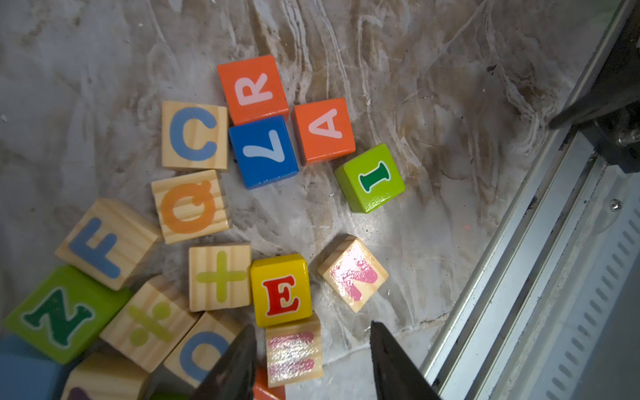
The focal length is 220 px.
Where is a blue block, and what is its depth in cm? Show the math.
Position in the image: (261, 142)
Edges: (237, 159), (291, 144)
Apparent span = √((291 − 237)² + (159 − 144)²) = 56 px
Physical span ≈ 2.9 cm
Distance = focal length × physical span / apparent span = 220 × 2.9 / 56 = 11.4 cm
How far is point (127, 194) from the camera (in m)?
0.117
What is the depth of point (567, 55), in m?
0.182
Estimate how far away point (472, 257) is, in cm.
16.3
